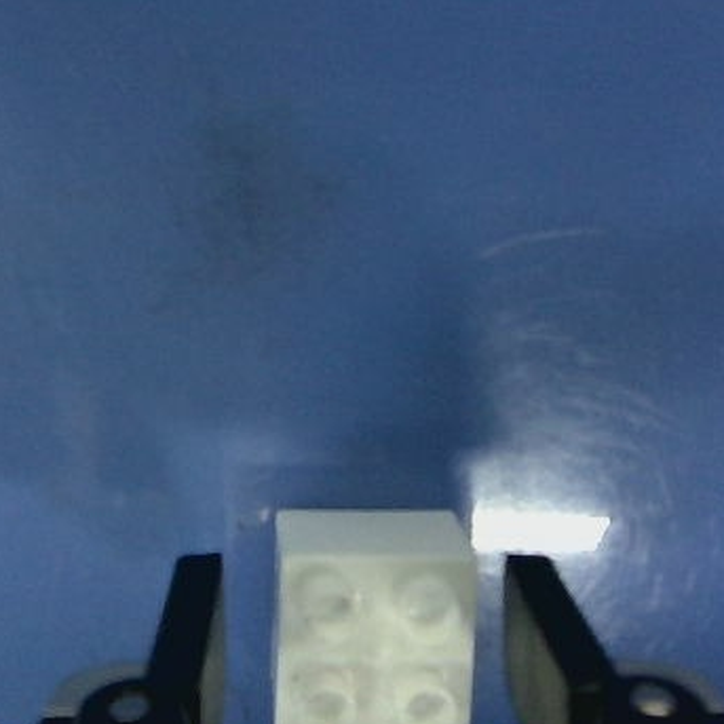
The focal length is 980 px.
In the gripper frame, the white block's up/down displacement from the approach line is six millimetres down.
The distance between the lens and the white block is one hundred fifty-eight millimetres.
